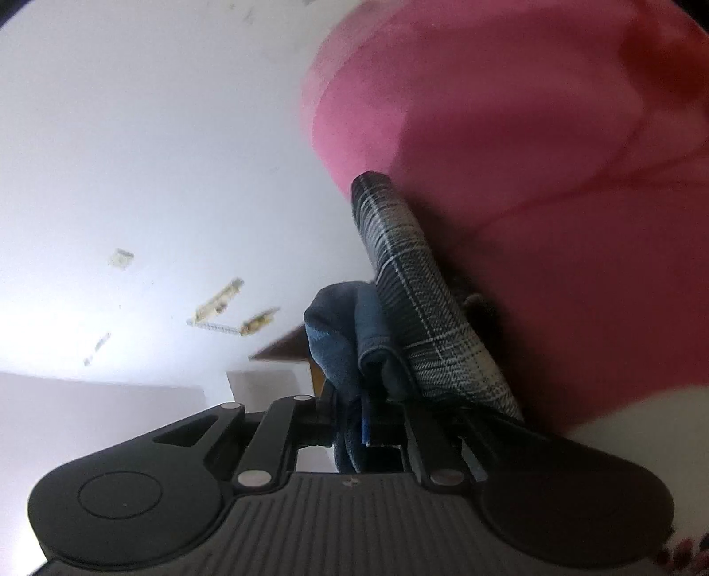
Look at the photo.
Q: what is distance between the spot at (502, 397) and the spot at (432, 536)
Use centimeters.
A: About 5.7 cm, straight-line.
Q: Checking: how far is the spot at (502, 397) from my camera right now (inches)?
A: Approximately 3.4 in.
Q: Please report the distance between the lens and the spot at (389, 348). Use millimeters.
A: Estimated at 110 mm.
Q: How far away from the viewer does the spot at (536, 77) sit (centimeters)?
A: 7.9 cm.
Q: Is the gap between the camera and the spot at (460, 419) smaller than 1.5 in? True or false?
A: False.
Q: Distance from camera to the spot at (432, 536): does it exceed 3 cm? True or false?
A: True.
